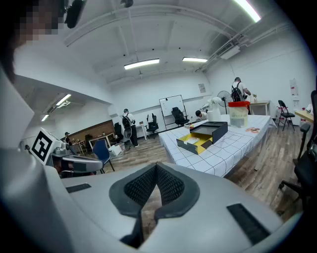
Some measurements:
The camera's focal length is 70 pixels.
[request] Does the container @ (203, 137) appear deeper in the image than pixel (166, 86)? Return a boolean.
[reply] false
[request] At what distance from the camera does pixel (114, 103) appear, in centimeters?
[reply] 356.8
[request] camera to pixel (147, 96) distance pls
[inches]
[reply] 146.1
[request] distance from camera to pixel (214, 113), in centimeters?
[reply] 63.6
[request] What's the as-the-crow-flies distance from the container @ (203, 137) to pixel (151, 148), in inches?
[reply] 82.5
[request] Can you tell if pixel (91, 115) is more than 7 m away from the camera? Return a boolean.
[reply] false
